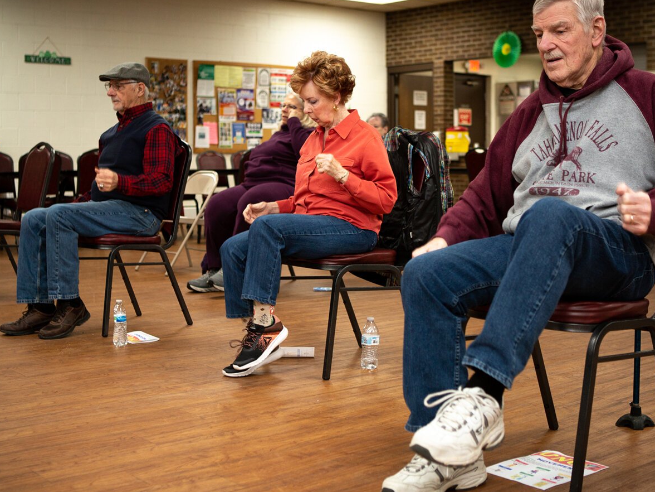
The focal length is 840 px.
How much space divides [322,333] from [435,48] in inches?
364

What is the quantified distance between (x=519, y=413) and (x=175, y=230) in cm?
201

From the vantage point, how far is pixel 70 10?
10054 mm

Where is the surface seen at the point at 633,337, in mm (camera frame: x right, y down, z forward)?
(1463, 435, 4014)

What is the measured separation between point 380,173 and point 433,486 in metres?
1.44

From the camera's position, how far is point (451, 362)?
189 cm

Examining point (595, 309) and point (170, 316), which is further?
point (170, 316)

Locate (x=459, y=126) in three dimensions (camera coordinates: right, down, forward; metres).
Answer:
(2.03, -1.84, 12.91)

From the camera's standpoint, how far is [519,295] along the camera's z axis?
1.75 metres

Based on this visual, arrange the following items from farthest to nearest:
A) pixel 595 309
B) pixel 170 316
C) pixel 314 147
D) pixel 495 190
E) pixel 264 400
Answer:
pixel 170 316
pixel 314 147
pixel 264 400
pixel 495 190
pixel 595 309

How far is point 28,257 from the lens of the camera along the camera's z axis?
3.68 metres

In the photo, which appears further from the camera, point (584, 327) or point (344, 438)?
point (344, 438)

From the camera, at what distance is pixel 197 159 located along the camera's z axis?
1021cm

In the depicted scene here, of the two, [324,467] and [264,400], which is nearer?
[324,467]

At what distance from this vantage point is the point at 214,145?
11.4m

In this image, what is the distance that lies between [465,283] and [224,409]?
3.44 feet

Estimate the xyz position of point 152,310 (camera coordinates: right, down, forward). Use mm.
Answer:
(-955, 354, 4561)

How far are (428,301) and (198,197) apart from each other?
962cm

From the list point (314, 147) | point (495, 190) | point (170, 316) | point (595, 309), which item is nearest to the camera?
point (595, 309)

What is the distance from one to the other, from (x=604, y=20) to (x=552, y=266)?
2.25ft

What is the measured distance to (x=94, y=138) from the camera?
1042 cm

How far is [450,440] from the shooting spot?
1.70 metres

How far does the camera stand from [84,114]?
1026 centimetres
